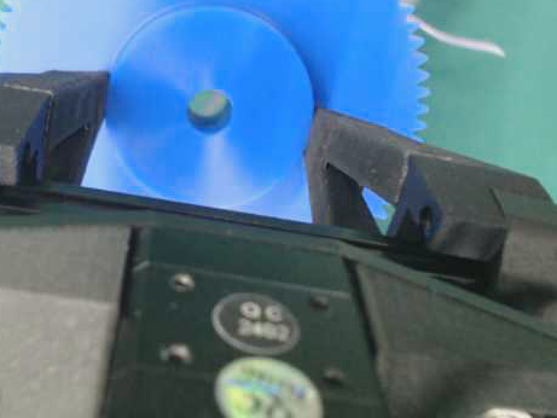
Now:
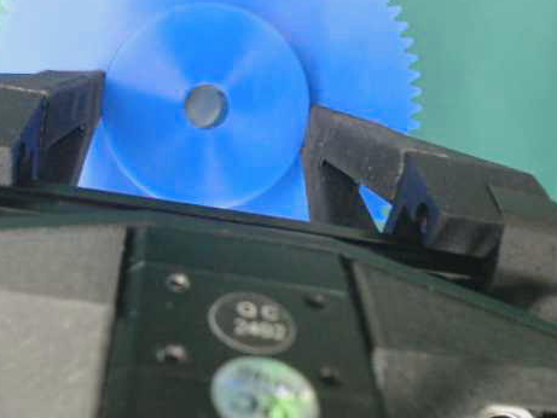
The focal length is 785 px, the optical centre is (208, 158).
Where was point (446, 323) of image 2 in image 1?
on the gripper
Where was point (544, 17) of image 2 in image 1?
out of view
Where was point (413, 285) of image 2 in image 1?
on the gripper
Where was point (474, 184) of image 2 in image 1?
on the gripper
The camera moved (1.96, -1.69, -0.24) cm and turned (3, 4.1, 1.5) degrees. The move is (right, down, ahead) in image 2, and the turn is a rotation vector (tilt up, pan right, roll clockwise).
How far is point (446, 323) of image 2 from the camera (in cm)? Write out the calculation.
In image 1: it moves with the camera, so can't triangulate
Depth by eye ≈ 9.2 cm
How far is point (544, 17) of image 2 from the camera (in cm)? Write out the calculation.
In image 1: out of view, so can't triangulate
Depth by eye ≈ 30.7 cm
